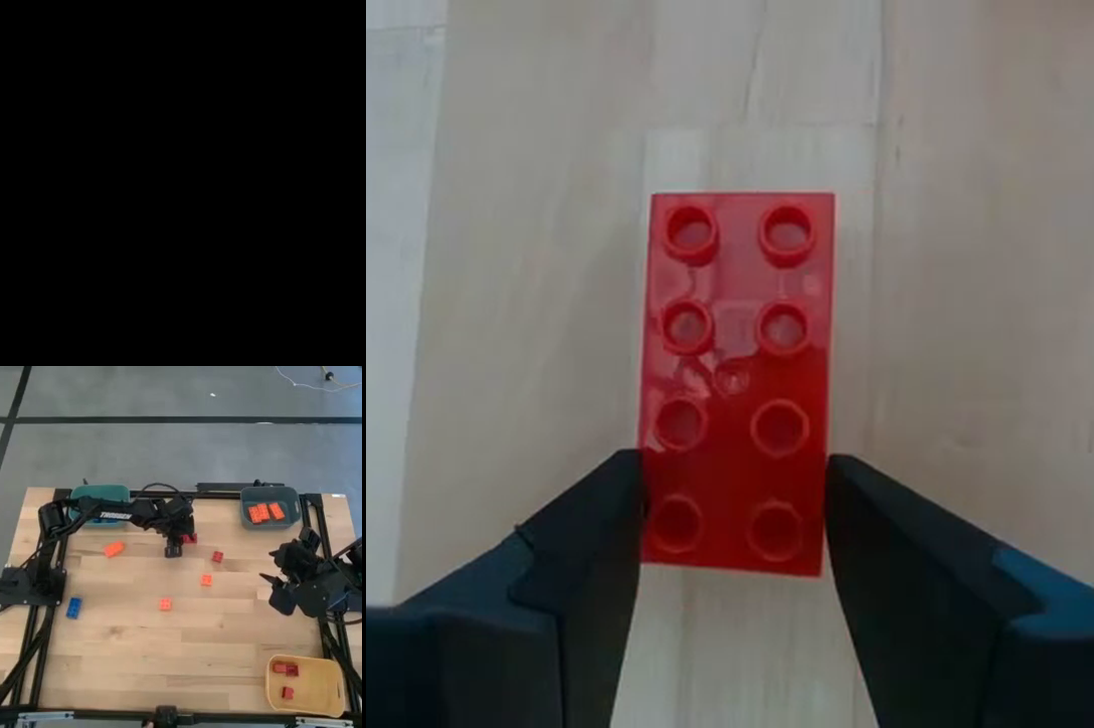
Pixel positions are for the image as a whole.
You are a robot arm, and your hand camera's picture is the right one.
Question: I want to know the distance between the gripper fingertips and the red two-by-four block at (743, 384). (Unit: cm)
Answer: 1.9 centimetres

